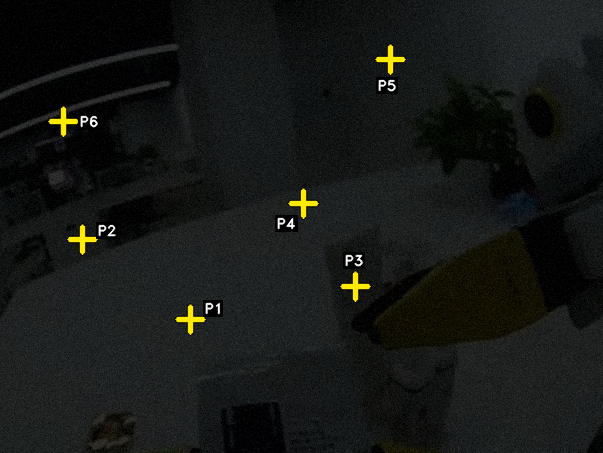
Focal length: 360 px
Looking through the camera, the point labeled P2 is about one hundred ninety-nine centimetres away.
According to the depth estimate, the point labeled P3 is twenty-six centimetres from the camera.
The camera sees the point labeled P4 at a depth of one hundred sixteen centimetres.
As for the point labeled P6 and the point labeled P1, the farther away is the point labeled P6.
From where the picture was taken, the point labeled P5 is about two hundred sixty-two centimetres away.
